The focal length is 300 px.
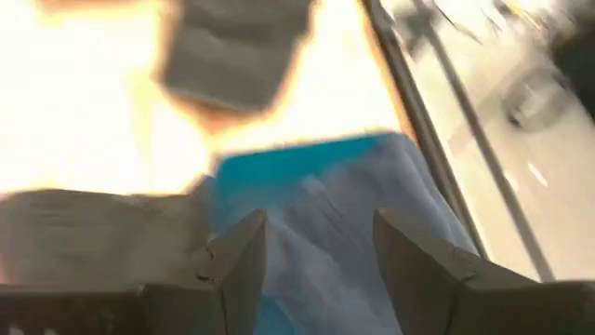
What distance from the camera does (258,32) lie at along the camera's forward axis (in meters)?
0.347

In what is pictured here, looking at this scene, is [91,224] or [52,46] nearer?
[91,224]

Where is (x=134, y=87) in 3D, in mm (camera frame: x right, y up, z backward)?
(-181, 91, -336)

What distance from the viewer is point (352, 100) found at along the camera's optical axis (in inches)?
15.12

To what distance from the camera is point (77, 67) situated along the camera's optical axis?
1.094 feet

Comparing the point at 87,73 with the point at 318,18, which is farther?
the point at 318,18

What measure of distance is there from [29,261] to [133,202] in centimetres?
8.4

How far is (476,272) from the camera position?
0.061 m

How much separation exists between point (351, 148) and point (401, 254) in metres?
0.198

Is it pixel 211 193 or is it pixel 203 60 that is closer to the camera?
pixel 211 193

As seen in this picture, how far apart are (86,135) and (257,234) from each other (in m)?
0.305

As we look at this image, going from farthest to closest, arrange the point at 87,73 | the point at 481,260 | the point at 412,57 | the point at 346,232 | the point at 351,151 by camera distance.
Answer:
the point at 412,57, the point at 87,73, the point at 351,151, the point at 346,232, the point at 481,260

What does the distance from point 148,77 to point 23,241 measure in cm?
20.6

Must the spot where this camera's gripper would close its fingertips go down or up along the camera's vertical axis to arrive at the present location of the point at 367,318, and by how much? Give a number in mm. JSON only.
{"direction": "down", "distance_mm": 76}

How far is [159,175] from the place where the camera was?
11.91 inches

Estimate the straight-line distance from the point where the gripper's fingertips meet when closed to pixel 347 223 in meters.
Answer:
0.129

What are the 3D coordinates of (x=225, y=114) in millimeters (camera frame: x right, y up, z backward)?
(-79, 62, -342)

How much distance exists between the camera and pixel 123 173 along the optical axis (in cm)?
29.7

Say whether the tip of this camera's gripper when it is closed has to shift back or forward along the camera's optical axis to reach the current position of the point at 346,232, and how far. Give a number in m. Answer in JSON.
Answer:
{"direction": "forward", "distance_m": 0.119}

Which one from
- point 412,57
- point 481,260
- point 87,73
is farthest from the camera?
point 412,57

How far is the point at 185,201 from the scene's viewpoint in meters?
0.255

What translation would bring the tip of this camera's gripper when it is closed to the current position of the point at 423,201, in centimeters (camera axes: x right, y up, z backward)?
(8.9, -0.6, -12.3)

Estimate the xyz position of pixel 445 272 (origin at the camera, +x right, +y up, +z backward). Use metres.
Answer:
(0.032, -0.022, -0.063)

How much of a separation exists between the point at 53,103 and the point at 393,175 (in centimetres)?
34.9

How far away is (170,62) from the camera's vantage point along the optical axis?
0.345 m

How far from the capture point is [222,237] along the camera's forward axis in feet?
0.256

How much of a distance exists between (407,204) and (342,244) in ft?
0.204
